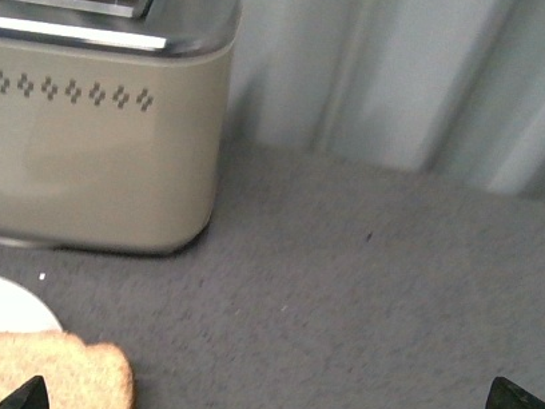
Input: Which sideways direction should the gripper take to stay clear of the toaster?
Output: right
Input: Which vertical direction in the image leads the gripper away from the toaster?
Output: down
